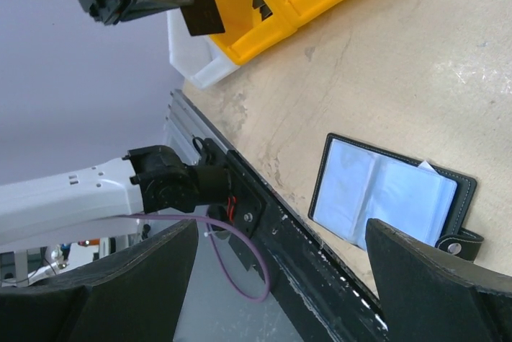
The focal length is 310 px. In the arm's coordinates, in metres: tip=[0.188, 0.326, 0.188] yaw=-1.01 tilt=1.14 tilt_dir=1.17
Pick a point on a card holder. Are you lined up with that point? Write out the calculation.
Card holder: at (459, 241)
Where the gripper would land if lowered vertically: (439, 209)
Error right in the image ≈ 0.021 m
Error up in the image ≈ -0.021 m
Image right, in the arm's axes = (cos(yaw), sin(yaw)) = (cos(-1.01), sin(-1.01)) = (0.532, -0.847)
Image up, in the arm's axes = (-sin(yaw), cos(yaw)) = (0.847, 0.532)
Move = error right × image right + error up × image up = 0.021 × (0.532, -0.847) + (-0.021) × (0.847, 0.532) = (-0.007, -0.029) m
Target = tip + move = (0.188, 0.326) + (-0.007, -0.029) = (0.181, 0.297) m
Distance to move = √((-0.007)² + (-0.029)²) = 0.030 m
Lined up (within 0.02 m)? 0.030 ≥ 0.02, so no
